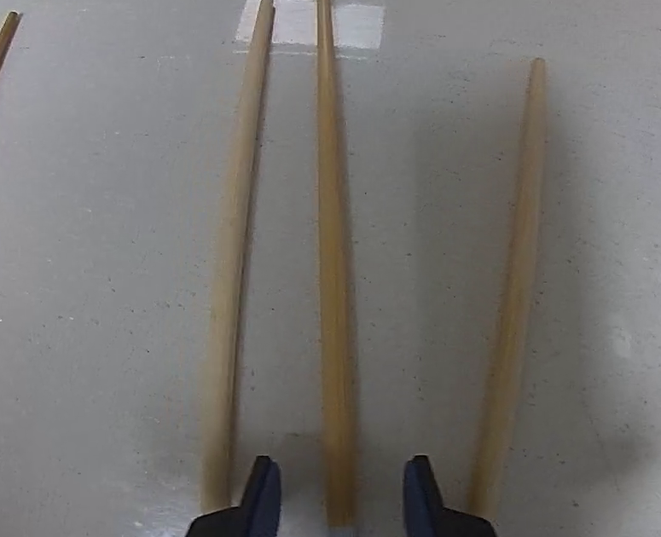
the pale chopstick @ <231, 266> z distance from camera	14 cm
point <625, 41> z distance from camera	16 cm
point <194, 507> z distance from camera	12 cm
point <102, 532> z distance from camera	12 cm
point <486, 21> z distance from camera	16 cm
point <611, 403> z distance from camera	13 cm
